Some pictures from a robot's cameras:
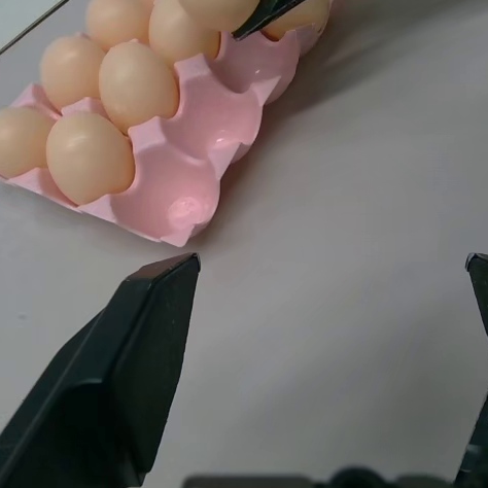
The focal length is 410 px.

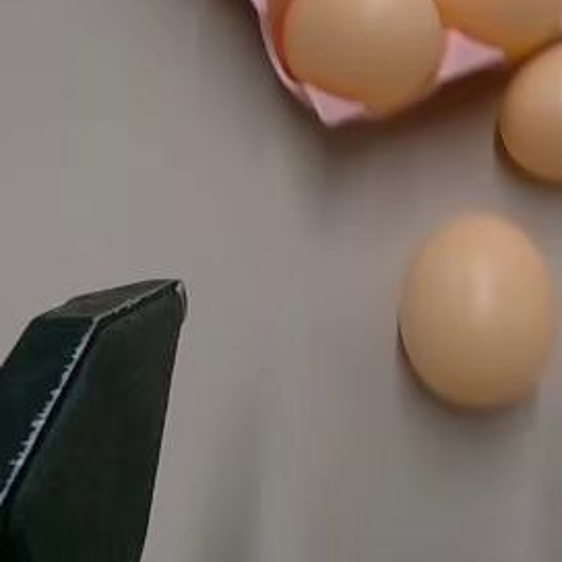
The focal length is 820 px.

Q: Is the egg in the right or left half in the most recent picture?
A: right
